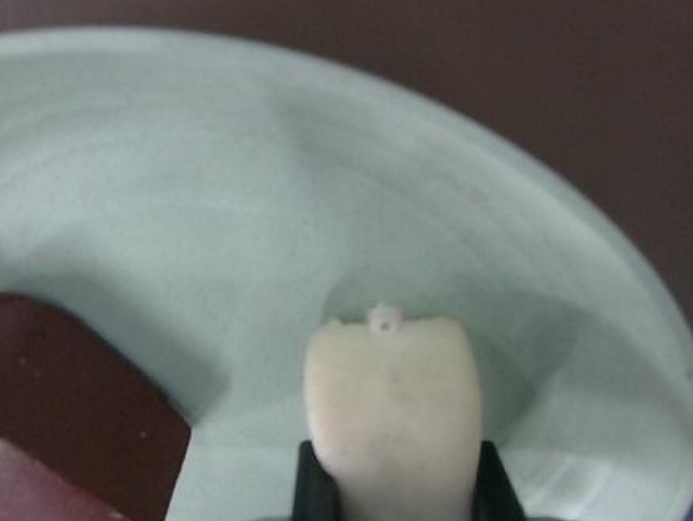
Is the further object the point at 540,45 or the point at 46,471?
the point at 46,471

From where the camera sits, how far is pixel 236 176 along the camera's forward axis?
135 millimetres

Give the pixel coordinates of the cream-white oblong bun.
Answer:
[390, 396]

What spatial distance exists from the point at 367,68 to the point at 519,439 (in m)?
0.102

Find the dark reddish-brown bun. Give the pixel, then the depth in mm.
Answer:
(34,420), 144 mm

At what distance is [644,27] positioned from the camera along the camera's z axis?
112 millimetres

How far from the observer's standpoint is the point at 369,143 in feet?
0.411

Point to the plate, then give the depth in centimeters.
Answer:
(225, 159), 13.2 centimeters

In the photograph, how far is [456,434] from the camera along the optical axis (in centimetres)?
14.2

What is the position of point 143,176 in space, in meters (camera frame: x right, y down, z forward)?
(-0.038, -0.016, 0.137)

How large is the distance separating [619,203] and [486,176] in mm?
30

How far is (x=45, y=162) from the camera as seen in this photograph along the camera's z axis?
0.446 ft

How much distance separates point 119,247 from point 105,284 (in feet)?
0.039

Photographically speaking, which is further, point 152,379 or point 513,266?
point 152,379

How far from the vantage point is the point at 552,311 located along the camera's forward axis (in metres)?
0.148

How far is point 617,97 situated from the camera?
120 millimetres

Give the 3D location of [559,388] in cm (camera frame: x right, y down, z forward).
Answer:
(4.7, 2.8, 16.3)

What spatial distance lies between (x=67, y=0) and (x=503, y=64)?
0.072m

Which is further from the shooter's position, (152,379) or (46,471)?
(152,379)

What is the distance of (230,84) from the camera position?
0.117m
